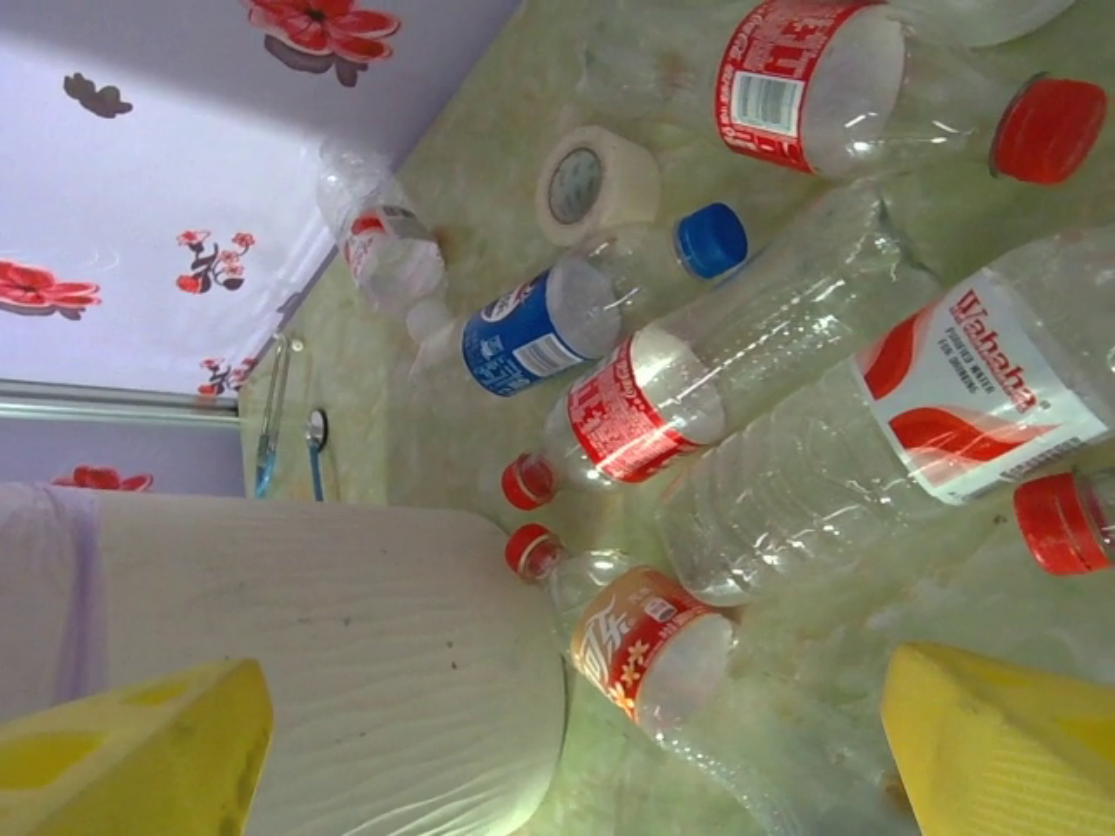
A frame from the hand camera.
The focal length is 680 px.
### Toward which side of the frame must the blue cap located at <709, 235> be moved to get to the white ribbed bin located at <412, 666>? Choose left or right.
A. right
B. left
B. left

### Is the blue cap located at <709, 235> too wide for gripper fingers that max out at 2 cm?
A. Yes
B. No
A. Yes

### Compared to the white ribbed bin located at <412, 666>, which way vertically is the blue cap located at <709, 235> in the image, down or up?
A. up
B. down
A. up

